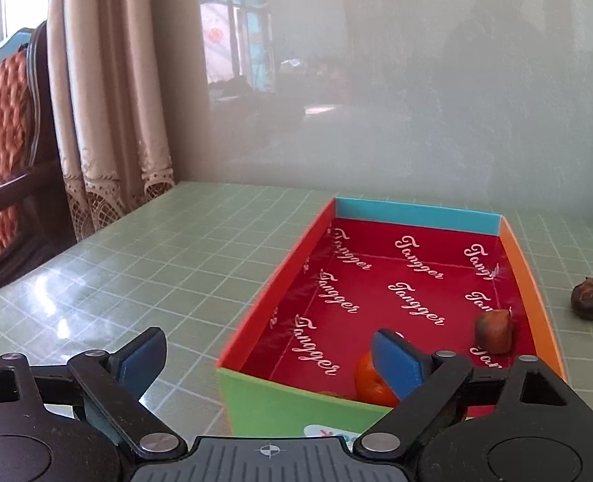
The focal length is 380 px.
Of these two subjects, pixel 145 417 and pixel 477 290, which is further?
pixel 477 290

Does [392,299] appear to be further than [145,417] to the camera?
Yes

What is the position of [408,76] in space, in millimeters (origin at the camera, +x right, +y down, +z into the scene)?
(156, -224, 467)

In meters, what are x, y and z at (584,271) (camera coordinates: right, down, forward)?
(0.297, 0.030, 0.303)

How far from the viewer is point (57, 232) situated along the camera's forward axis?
2.077ft

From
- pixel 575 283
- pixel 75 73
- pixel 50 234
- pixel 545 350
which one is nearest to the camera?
pixel 545 350

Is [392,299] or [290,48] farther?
[290,48]

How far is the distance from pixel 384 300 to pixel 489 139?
319 millimetres

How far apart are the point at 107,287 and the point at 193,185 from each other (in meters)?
0.305

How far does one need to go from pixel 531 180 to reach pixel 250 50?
18.08 inches

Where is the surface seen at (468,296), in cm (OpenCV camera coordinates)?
(14.1, 4.5, 28.5)

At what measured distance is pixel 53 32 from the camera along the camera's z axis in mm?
457

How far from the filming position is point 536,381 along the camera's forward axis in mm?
81

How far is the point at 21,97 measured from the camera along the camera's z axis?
0.568 m

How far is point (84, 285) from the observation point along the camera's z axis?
0.317 m

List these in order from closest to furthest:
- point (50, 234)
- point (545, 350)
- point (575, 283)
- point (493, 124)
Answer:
point (545, 350), point (575, 283), point (493, 124), point (50, 234)

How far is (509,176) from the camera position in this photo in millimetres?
464

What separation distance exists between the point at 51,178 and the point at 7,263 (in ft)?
0.612

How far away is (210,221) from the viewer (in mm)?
447

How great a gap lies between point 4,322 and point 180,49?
1.696ft

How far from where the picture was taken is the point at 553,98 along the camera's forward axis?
395 millimetres

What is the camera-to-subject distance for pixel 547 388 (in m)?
0.077

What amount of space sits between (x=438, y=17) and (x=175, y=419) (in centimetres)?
52.8
